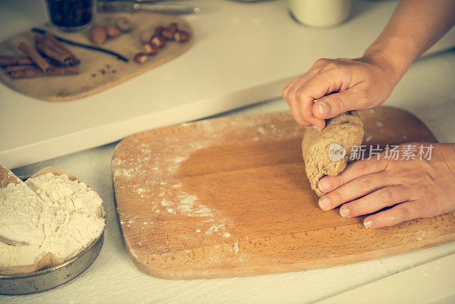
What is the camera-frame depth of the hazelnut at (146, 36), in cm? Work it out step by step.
Edge pixels: (139, 34), (153, 34)
Real span parallel to the image plane ≈ 2.0 cm
Span in pixels = 153 - 139 = 14 px
Focal length ≈ 920 px
Depth = focal length · real span / span in pixels = 920 · 2.0 / 14 = 131.4 cm
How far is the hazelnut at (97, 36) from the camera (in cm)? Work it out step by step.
Edge pixels: (98, 25), (98, 45)
Real span parallel to the image plane ≈ 2.8 cm
Span in pixels = 45 - 25 = 20 px
Depth = focal length · real span / span in pixels = 920 · 2.8 / 20 = 128.8 cm
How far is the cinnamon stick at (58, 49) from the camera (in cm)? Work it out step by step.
Edge pixels: (36, 33), (74, 66)
Real span parallel to the image plane ≈ 7.1 cm
Span in pixels = √((74 - 36)² + (66 - 33)²) = 50 px
Depth = focal length · real span / span in pixels = 920 · 7.1 / 50 = 130.6 cm
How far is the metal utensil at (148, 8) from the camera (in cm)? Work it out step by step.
Edge pixels: (96, 6), (200, 9)
Real span parallel to the image plane ≈ 15.9 cm
Span in pixels = √((200 - 96)² + (9 - 6)²) = 104 px
Depth = focal length · real span / span in pixels = 920 · 15.9 / 104 = 140.7 cm
